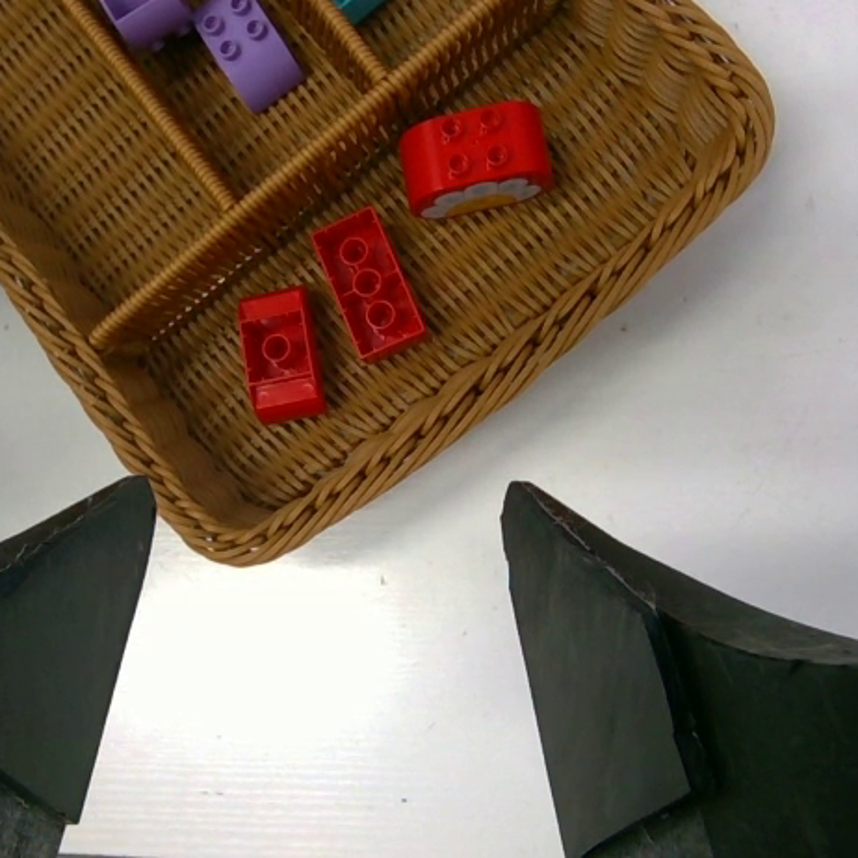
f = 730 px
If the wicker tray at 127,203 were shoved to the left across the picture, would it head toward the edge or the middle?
the edge
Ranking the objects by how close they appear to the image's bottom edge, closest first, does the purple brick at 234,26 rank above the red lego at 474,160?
no
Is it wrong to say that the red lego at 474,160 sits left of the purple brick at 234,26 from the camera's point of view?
yes
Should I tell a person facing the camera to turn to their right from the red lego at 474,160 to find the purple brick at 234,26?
yes
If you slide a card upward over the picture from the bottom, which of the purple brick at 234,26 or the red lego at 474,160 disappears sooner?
the red lego
